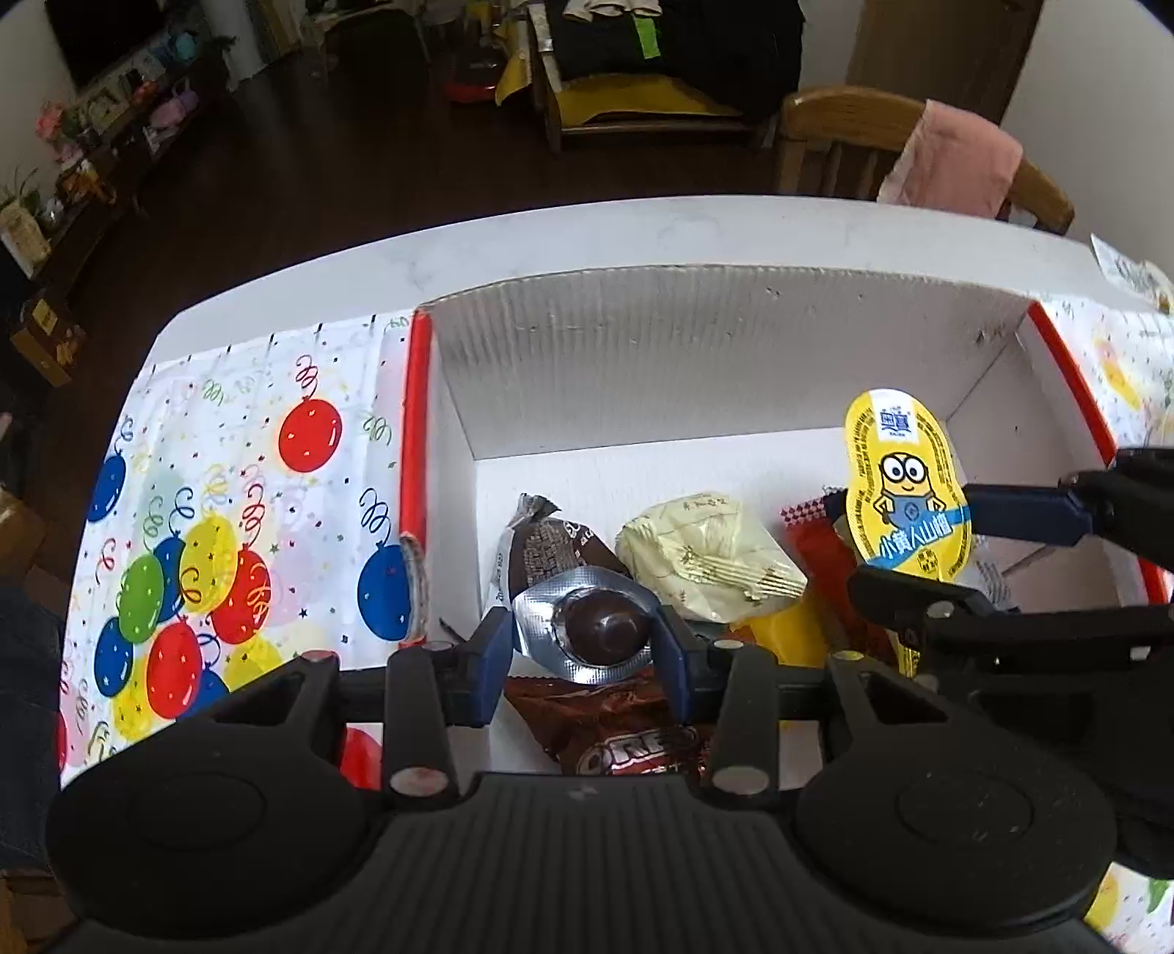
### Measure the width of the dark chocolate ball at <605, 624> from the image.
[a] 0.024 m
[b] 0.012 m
[a]

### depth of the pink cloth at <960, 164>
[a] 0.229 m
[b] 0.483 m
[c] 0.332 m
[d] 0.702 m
[b]

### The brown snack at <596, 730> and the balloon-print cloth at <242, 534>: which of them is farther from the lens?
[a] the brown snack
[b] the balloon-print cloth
[b]

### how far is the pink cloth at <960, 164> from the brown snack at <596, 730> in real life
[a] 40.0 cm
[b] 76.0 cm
[b]

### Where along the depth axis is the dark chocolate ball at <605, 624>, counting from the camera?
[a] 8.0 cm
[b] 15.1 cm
[b]

